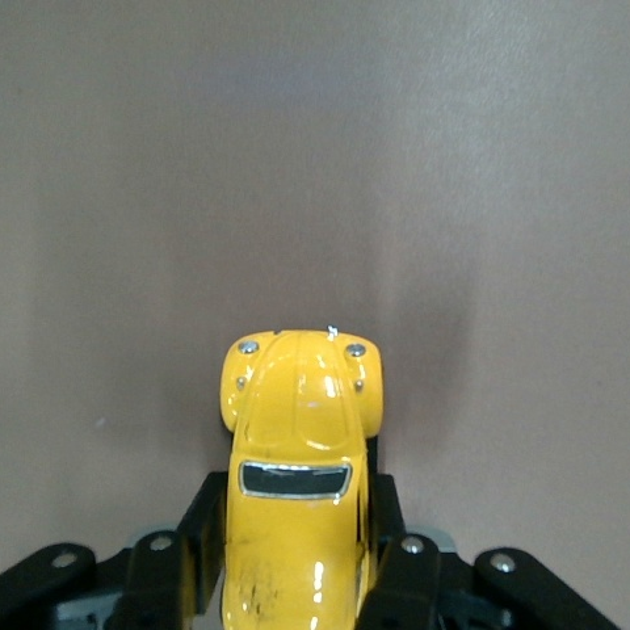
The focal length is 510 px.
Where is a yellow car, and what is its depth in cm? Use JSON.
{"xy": [299, 390], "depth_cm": 13.0}
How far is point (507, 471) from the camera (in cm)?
16.2
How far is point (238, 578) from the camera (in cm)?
12.5
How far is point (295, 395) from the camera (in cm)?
13.0
